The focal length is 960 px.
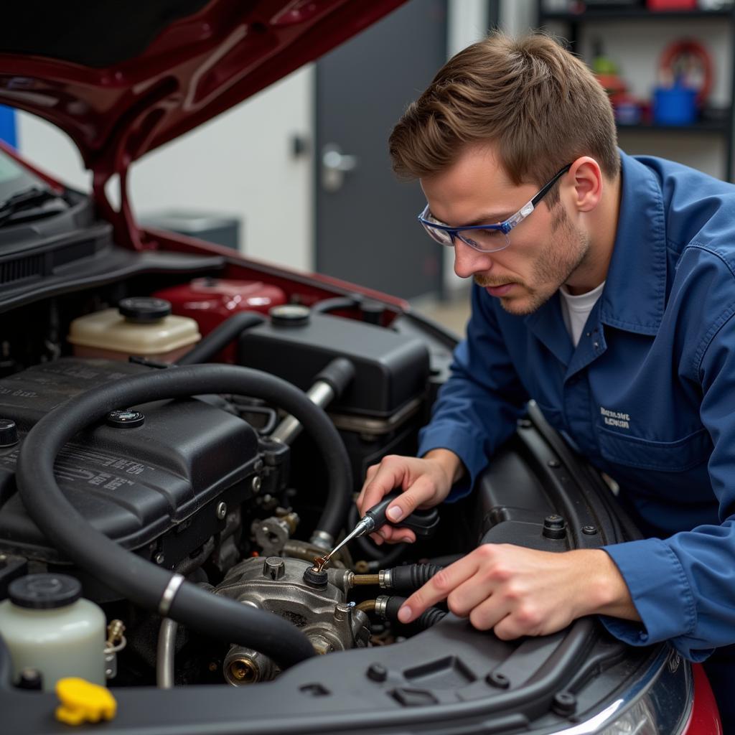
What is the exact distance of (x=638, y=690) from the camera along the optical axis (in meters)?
0.95

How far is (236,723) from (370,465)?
807mm

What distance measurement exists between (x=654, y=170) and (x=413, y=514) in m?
0.65

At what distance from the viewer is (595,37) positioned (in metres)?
6.04

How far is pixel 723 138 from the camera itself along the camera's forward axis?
5738mm

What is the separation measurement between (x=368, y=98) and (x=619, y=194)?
3.88 m

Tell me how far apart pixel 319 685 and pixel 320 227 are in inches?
166

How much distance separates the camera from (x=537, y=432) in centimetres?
159

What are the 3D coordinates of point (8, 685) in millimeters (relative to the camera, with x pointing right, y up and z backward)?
(-286, -253, -764)

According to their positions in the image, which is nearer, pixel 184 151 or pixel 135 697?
pixel 135 697

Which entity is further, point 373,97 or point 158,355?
point 373,97

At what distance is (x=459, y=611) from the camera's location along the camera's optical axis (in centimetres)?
98

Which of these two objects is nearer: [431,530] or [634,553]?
[634,553]

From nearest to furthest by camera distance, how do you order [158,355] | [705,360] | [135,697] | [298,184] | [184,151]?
[135,697] < [705,360] < [158,355] < [184,151] < [298,184]

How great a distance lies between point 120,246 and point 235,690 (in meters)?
1.20

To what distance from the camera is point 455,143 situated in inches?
48.6

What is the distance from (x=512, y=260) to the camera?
1295 millimetres

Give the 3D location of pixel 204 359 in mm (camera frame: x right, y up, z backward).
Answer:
(-256, 13, -1515)

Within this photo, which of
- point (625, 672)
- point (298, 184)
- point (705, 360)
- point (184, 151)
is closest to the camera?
point (625, 672)

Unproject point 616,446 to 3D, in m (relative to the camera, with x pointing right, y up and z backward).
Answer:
(0.36, -0.11, -1.38)

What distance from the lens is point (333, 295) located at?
6.28 ft

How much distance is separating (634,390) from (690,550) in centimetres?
34

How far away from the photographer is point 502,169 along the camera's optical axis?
1.23m
